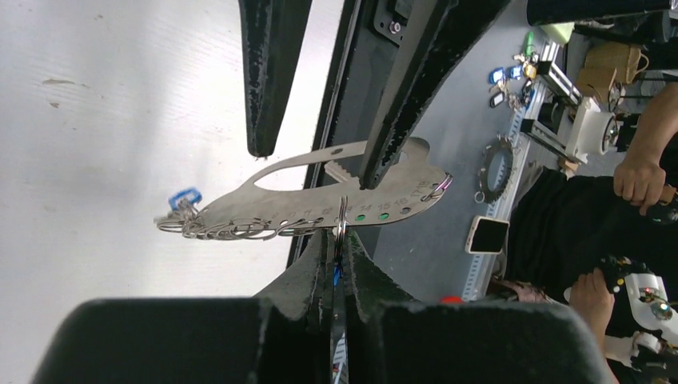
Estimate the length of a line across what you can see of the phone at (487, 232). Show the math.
Physical size ≈ 7.8 cm
Opposite edges: (483, 252), (491, 217)
Size in pixels = √((491 − 483)² + (252 − 217)²) = 36 px
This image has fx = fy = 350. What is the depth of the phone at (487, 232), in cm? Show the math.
Distance = focal length × physical size / size in pixels = 350 × 7.8 / 36 = 75.8 cm
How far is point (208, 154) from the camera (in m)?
0.328
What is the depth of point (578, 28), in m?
2.978
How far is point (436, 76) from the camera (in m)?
0.077
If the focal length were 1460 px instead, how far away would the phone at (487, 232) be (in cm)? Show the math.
Distance = focal length × physical size / size in pixels = 1460 × 7.8 / 36 = 316.3 cm
